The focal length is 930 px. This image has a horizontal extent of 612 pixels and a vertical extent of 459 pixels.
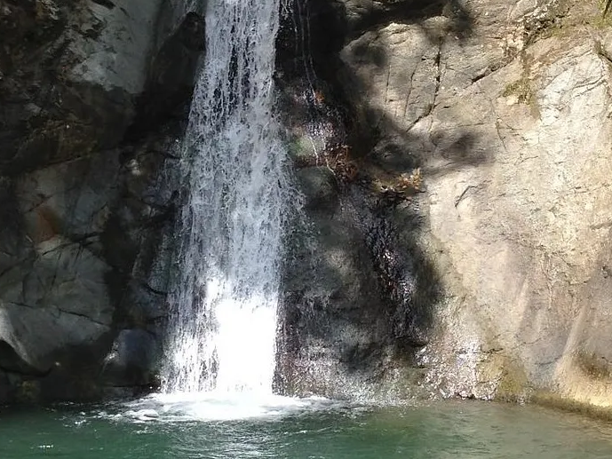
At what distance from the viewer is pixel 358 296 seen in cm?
1194

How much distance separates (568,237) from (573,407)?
7.01ft

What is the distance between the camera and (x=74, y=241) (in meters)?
11.8

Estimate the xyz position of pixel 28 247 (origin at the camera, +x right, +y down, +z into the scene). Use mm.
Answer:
(-3459, 222, 11448)

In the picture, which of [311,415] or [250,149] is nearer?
[311,415]

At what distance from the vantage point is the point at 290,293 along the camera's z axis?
39.7ft

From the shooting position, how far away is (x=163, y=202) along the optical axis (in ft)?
41.5

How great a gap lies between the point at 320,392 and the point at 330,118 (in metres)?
4.14

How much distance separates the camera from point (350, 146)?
43.6 ft

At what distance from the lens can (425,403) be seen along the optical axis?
1102 centimetres

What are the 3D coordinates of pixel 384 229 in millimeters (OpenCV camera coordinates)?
(1038, 0, 12425)

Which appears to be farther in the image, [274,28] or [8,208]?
[274,28]

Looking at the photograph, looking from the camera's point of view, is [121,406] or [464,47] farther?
[464,47]

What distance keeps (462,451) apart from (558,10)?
22.3 feet

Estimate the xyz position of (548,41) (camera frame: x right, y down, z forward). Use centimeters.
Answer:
(325, -253, 1259)

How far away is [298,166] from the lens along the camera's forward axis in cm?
1302

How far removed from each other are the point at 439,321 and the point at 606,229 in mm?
2303

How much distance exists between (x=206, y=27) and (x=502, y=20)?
13.8 ft

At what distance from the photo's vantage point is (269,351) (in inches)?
466

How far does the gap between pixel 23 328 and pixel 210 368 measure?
7.82ft

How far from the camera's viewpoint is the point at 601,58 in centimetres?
1181
